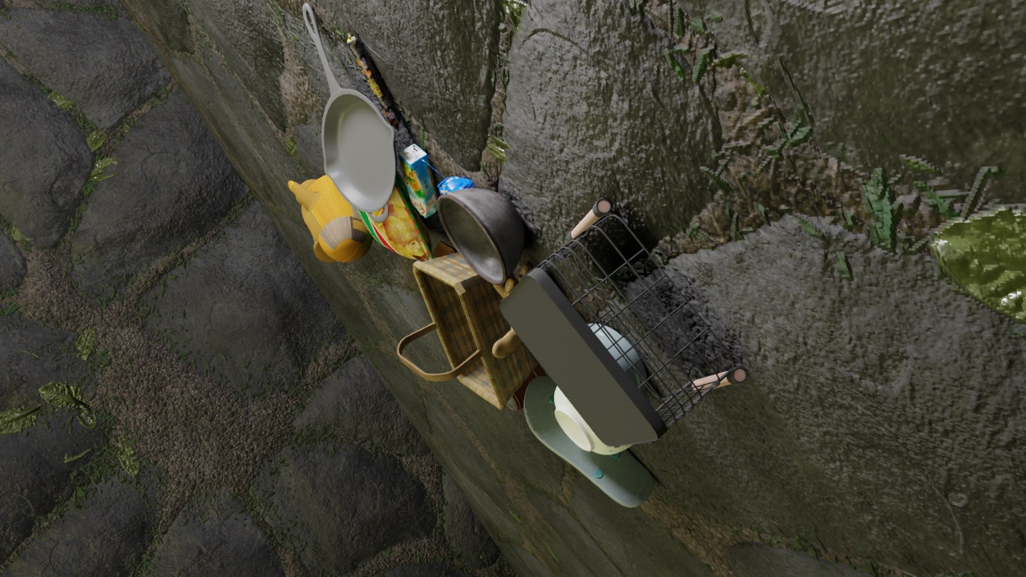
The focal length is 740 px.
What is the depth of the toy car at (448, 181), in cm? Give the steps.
Endpoints: (428, 168), (475, 186)
True size ≈ 7.2 cm
Size in the image = sqrt((475 - 428)^2 + (186 - 168)^2) = 50 px
Distance from the camera = focal length * true size / size in the image = 740 * 7.2 / 50 = 106.6 cm
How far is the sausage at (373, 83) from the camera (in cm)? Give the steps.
Endpoints: (349, 33), (397, 124)
True size ≈ 15.3 cm
Size in the image = sqrt((397 - 349)^2 + (124 - 33)^2) = 103 px
Distance from the camera = focal length * true size / size in the image = 740 * 15.3 / 103 = 109.9 cm
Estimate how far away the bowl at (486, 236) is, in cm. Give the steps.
Endpoints: (488, 189), (488, 282)
True size ≈ 12.7 cm
Size in the image = 282 - 189 = 93 px
Distance from the camera = focal length * true size / size in the image = 740 * 12.7 / 93 = 101.1 cm
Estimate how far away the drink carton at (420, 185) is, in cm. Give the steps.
Endpoints: (408, 145), (428, 217)
True size ≈ 11.8 cm
Size in the image = sqrt((428 - 408)^2 + (217 - 145)^2) = 75 px
Distance from the camera = focal length * true size / size in the image = 740 * 11.8 / 75 = 116.4 cm
